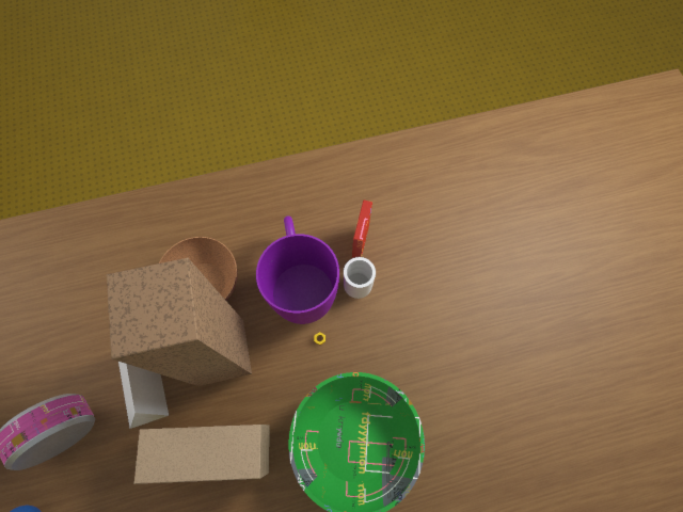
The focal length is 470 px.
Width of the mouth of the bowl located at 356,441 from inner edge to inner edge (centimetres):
12.9
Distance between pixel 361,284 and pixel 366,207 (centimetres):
10.2
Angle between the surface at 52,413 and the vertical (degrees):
51
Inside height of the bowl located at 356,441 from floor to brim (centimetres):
4.5
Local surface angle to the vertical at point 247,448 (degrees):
90
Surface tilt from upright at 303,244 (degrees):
3
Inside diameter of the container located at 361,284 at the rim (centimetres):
3.0
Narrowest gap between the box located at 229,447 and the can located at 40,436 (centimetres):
6.2
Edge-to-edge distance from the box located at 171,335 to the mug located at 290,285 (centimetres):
3.5
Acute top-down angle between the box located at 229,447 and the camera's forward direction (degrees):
87
